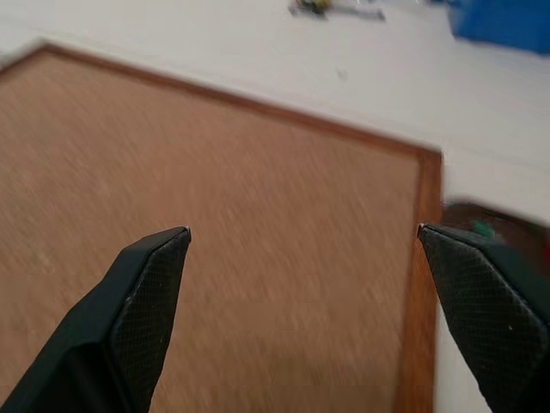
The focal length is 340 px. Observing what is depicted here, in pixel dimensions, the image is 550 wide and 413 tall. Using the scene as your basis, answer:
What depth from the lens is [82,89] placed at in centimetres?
30.1

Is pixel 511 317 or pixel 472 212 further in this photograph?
pixel 472 212

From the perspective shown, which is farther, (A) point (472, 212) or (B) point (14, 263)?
(A) point (472, 212)

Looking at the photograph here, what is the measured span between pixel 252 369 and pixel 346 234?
0.333 ft

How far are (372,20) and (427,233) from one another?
49.5cm

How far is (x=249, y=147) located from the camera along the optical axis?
0.873 feet

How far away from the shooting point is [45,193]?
8.63 inches

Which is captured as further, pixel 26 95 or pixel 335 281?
pixel 26 95

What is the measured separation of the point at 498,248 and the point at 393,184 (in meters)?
0.183

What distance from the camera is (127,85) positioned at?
312 millimetres

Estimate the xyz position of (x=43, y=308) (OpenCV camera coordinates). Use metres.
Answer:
(-0.114, 0.051, 0.170)

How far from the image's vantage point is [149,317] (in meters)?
0.072

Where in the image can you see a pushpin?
(482,230)

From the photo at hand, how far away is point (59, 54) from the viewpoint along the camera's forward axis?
1.103 feet

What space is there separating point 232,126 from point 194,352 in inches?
7.19

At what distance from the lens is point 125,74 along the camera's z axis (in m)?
0.322

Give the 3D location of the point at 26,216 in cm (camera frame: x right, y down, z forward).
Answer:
(-14.9, 0.6, 20.6)

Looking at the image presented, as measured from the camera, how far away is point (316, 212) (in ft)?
0.750
